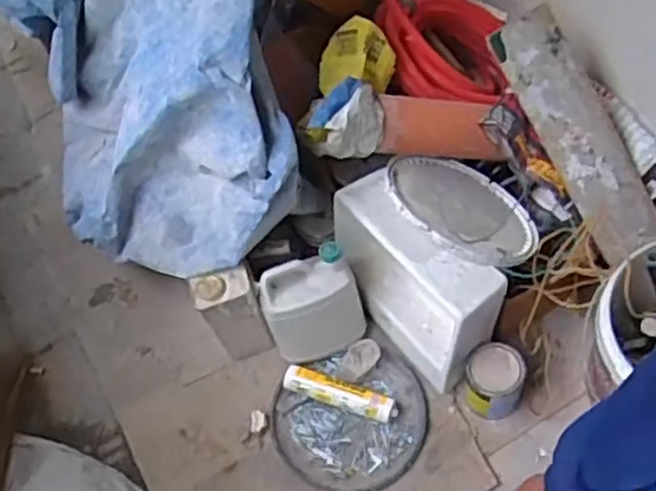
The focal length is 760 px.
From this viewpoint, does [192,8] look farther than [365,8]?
No

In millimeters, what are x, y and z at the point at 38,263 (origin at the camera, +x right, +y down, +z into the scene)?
(-639, 40, 1712)

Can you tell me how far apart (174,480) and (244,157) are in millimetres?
652

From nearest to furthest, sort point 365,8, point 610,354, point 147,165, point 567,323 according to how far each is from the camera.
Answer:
point 610,354, point 147,165, point 567,323, point 365,8

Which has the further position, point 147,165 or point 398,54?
point 398,54

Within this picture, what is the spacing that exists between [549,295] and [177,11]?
82.4cm

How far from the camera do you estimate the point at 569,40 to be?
1.360 m

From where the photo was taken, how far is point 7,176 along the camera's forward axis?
1.940 metres

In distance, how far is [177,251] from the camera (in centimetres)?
137.3

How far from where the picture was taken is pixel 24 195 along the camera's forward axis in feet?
5.954

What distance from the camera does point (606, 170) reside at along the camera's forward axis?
1398 millimetres

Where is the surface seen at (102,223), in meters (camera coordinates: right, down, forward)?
(-0.409, -0.040, 1.400)

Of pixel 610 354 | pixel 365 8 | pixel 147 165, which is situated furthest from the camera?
pixel 365 8

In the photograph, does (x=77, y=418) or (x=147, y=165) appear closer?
(x=147, y=165)

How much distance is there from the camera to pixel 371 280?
4.873 feet

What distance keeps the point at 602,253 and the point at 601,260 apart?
0.54 inches

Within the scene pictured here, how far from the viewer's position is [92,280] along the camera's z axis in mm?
1637

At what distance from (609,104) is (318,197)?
593 mm

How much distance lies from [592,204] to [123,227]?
2.869 feet

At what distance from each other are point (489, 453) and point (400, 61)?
0.772 metres

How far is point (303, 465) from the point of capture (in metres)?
1.418

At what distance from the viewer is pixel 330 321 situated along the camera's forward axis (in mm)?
1429

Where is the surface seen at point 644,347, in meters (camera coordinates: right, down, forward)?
(0.574, 0.185, 1.353)
